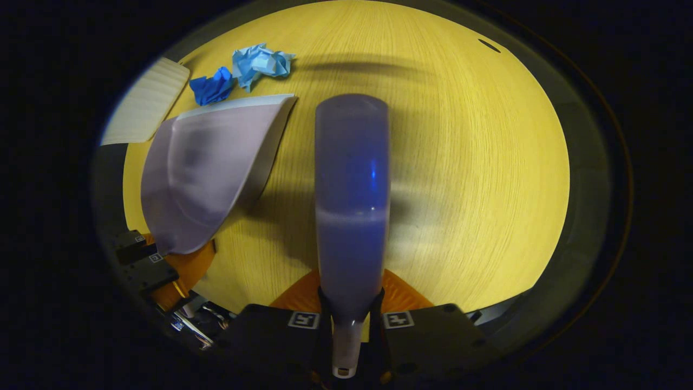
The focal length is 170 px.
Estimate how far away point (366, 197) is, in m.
0.078
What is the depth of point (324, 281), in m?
0.096
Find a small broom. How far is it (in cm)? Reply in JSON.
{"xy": [352, 200], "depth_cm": 7.8}
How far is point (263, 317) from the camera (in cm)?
6.1
